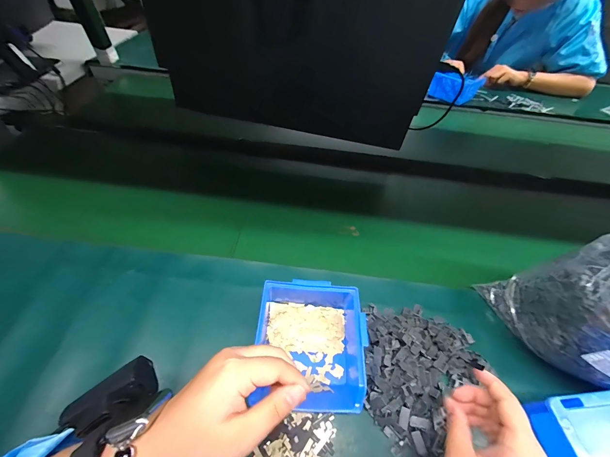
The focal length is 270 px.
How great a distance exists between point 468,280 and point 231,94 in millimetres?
613

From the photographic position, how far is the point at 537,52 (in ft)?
3.316

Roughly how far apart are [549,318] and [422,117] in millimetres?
626

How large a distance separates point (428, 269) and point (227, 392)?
0.395m

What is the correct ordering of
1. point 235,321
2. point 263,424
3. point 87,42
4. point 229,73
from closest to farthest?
1. point 263,424
2. point 235,321
3. point 229,73
4. point 87,42

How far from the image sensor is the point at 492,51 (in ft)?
3.486

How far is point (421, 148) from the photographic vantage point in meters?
0.807

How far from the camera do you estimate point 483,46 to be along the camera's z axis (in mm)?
1052

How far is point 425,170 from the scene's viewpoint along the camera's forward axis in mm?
631

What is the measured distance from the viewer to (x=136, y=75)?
33.15 inches

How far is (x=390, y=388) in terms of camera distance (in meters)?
0.320

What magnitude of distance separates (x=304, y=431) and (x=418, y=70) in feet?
1.963

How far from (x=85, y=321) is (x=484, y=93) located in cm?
121.1

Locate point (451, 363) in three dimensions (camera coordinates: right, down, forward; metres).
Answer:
(0.187, 0.174, 0.349)

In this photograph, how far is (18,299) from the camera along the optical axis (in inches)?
14.63

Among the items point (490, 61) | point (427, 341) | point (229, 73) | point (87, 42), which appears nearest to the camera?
point (427, 341)

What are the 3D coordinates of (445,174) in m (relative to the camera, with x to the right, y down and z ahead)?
(0.317, -0.122, 0.616)

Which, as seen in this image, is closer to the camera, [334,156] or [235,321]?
[235,321]

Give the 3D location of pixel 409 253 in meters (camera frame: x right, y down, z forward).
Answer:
(0.194, 0.046, 0.506)

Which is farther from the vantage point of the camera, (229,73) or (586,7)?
(586,7)

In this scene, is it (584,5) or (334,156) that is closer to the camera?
(334,156)

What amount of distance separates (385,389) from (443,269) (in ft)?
0.786

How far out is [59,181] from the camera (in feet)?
1.977
